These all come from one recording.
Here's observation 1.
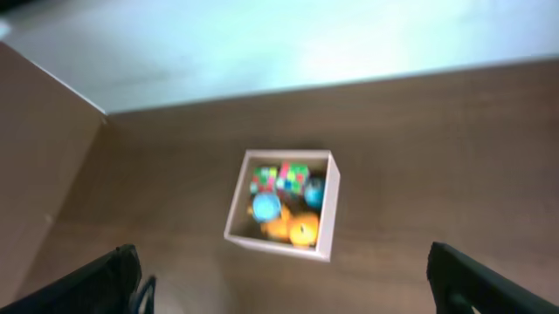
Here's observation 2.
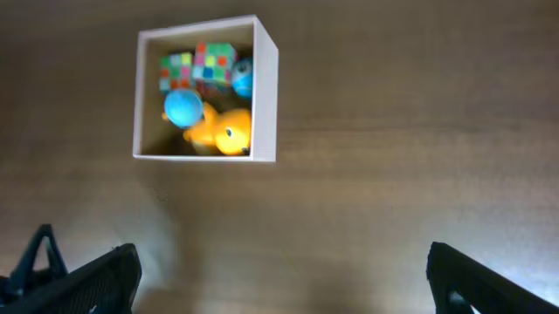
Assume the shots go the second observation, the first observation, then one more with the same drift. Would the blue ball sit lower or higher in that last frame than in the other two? lower
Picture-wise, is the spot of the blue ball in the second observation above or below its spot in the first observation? above
